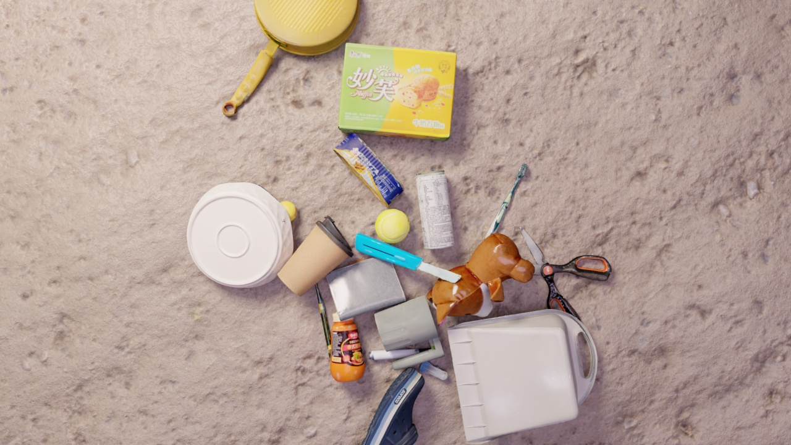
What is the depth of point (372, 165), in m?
1.036
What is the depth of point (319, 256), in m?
1.004
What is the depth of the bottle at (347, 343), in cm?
108.0
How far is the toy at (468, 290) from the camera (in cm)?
104.6
